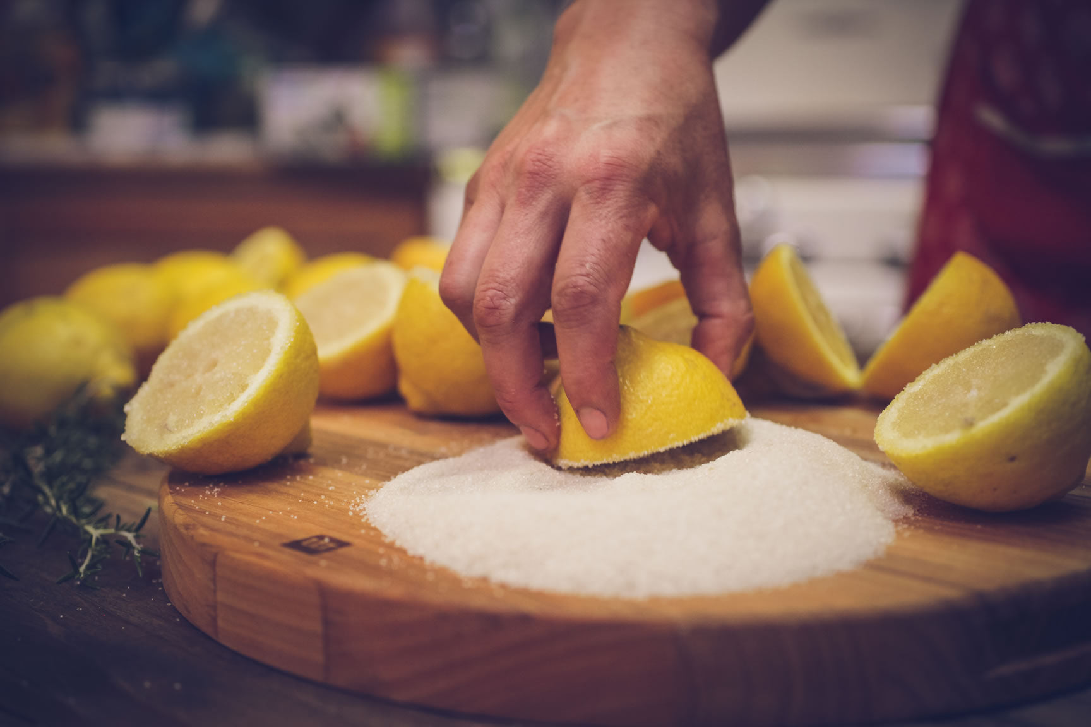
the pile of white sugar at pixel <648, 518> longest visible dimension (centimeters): 16.5
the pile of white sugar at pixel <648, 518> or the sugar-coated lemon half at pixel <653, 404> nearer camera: pile of white sugar
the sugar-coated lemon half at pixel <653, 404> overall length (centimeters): 6.8
